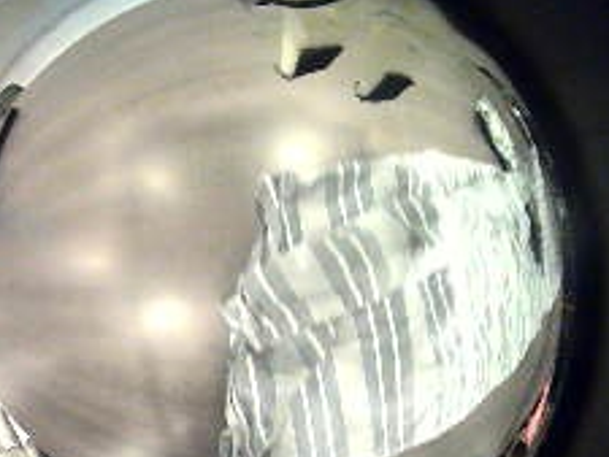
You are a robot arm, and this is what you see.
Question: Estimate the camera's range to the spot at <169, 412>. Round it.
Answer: 0.10 meters

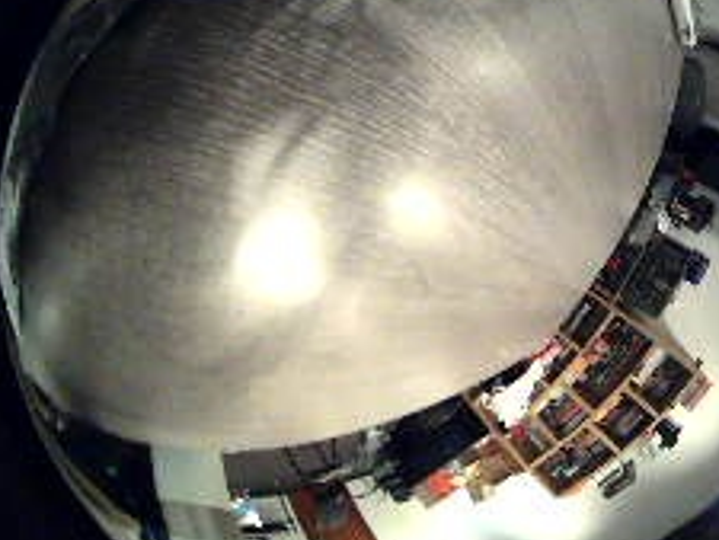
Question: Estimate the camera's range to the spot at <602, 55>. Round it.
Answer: 0.06 meters

